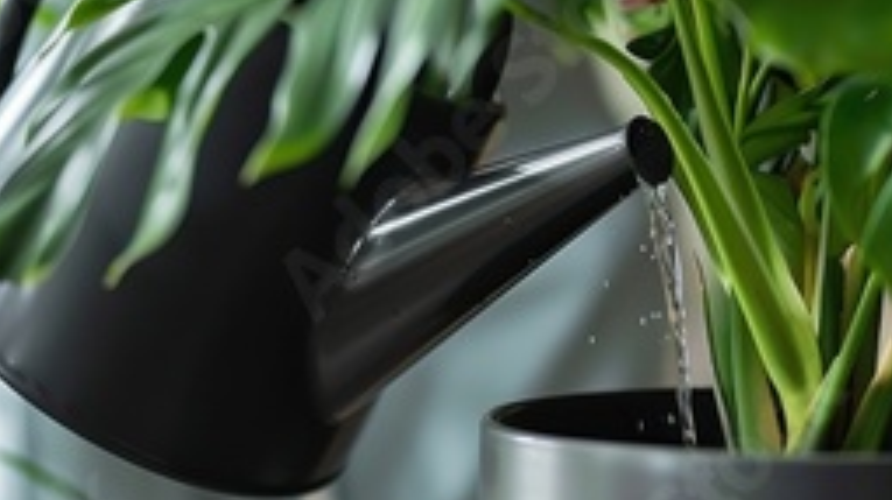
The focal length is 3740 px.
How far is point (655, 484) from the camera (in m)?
1.291
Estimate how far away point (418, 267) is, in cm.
143.0
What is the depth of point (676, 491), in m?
1.285
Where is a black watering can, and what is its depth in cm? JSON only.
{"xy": [246, 253], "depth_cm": 145.9}
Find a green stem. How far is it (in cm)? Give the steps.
Location: (841, 368)
Edge pixels: (795, 452), (879, 277)
Apparent span = √((879 - 795)² + (452 - 277)²) = 194 px
True span ≈ 7.2 cm
Depth = focal length · true span / apparent span = 3740 · 7.2 / 194 = 138.8 cm
